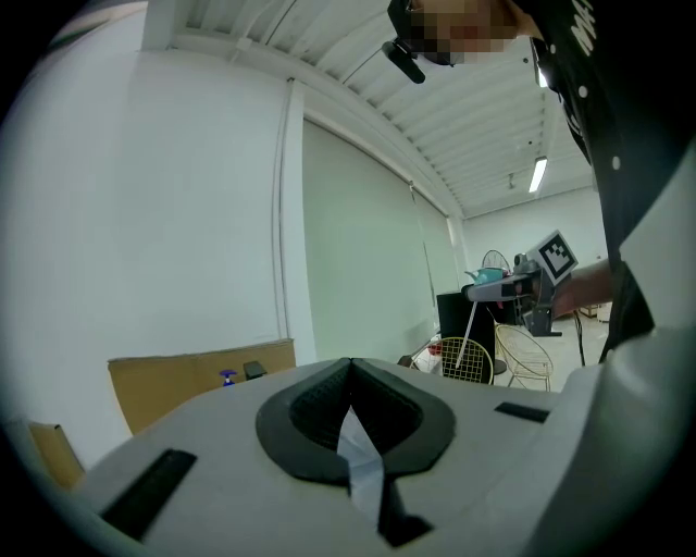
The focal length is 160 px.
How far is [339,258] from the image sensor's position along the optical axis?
1.03 meters

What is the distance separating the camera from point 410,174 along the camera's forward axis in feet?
6.34

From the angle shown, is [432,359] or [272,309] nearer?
[272,309]

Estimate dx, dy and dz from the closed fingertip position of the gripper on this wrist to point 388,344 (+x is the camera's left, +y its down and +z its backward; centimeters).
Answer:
(-32.4, 49.1, -112.9)

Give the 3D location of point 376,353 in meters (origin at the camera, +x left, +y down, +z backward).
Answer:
(-0.216, 0.562, -1.129)

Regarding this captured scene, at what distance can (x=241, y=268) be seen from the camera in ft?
1.66

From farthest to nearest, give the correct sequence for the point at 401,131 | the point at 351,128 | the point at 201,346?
the point at 401,131 → the point at 351,128 → the point at 201,346

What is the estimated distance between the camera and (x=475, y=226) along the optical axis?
141.19 inches

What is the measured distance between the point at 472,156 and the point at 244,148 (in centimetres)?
298.8

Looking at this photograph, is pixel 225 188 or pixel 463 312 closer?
pixel 225 188

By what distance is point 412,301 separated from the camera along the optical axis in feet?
5.22

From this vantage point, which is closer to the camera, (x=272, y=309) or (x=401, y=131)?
(x=272, y=309)

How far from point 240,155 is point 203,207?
0.30 metres

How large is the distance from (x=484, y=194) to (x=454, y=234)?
1245 mm

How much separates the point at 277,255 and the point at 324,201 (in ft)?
1.99

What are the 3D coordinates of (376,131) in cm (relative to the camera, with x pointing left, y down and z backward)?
(-29.4, -145.5, -130.5)

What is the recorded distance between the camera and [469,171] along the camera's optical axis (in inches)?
85.68

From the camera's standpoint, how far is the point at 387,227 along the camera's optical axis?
4.870 feet

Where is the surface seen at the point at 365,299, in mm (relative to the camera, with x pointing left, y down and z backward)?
(-130, 162, -1132)

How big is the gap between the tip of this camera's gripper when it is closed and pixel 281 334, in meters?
0.53

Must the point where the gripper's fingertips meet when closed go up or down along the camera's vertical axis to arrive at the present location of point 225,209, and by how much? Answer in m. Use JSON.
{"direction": "up", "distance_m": 0.295}

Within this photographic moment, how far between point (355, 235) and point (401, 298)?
0.73 m

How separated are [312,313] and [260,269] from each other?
395 mm

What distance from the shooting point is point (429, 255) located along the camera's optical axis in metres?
2.12

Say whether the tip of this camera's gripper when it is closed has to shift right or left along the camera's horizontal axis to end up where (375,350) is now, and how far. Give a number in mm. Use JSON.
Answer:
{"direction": "right", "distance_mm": 199}

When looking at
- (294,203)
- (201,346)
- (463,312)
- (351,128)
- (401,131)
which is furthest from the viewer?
(401,131)

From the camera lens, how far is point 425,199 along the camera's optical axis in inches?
99.91
